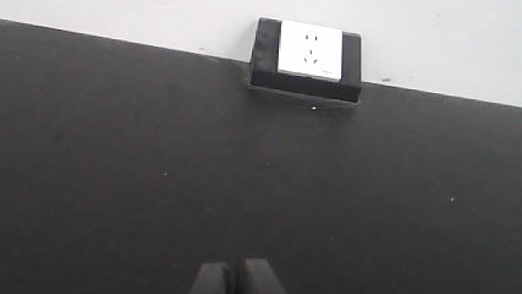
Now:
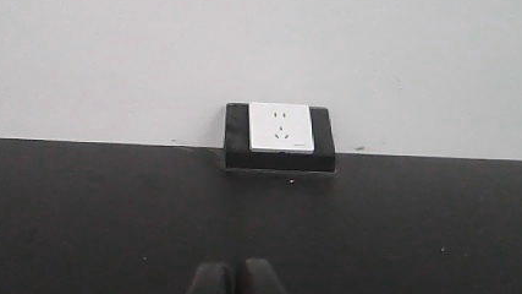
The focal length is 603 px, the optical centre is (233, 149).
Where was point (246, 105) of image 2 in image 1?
[278, 23]
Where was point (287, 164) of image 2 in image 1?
[312, 90]
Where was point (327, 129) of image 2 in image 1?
[356, 58]
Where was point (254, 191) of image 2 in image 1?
[276, 115]
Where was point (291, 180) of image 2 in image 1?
[313, 107]
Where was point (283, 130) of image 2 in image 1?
[312, 54]
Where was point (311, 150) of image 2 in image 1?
[337, 78]
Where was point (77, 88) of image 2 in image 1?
out of view
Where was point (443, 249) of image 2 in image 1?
[451, 199]
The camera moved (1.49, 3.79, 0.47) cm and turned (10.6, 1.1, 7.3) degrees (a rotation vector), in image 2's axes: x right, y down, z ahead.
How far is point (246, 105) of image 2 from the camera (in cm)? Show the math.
In image 1: (278, 23)
Lens distortion: small
Corrected for the turn = (278, 23) rotated by (-10.6, -1.1, -7.3) degrees = (257, 132)
Disparity in y = 132 − 105 = 27 px
Pixels from centre = 132 − 149 = -17 px
Depth = (focal length × move down − pixels from centre × move ahead) / disparity = (603 × 3.79 − (-17) × 0.47) / 27 = (2285.37 − (-7.99)) / 27 = 2293.36 / 27 = 84.9 cm
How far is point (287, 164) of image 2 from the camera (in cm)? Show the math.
In image 1: (312, 90)
Lens distortion: small
Corrected for the turn = (312, 90) rotated by (-10.6, -1.1, -7.3) degrees = (299, 193)
Disparity in y = 193 − 164 = 29 px
Pixels from centre = 193 − 149 = 44 px
Depth = (focal length × move down − pixels from centre × move ahead) / disparity = (603 × 3.79 − 44 × 0.47) / 29 = (2285.37 − 20.68) / 29 = 2264.69 / 29 = 78.1 cm
